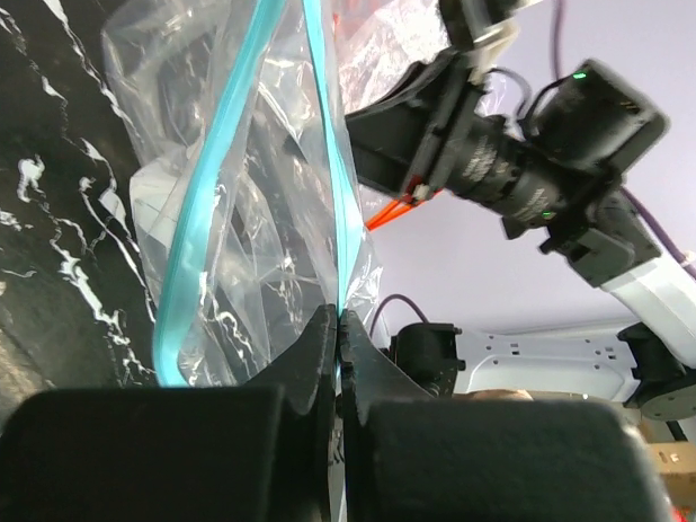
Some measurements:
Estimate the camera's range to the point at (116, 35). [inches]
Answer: 10.3
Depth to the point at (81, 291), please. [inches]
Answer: 8.4
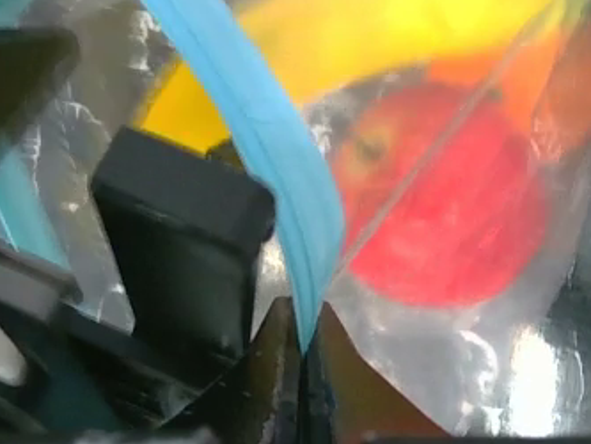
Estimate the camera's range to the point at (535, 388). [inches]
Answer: 13.6
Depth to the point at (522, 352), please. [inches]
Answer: 13.6
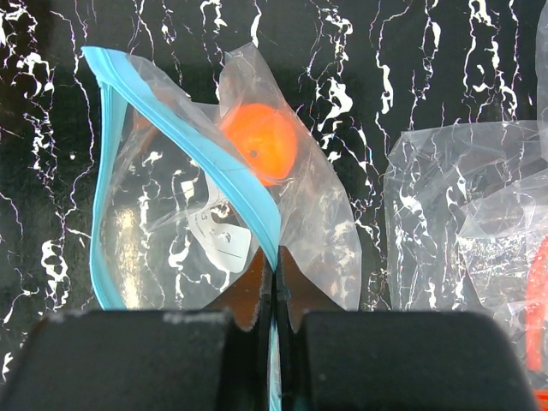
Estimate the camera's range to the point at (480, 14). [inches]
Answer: 14.4
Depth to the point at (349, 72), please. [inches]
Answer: 14.1
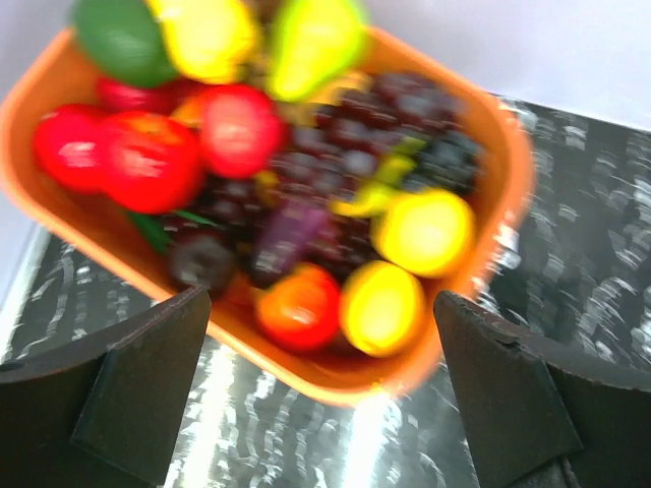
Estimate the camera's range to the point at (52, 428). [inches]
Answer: 2.6
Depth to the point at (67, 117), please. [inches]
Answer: 12.4
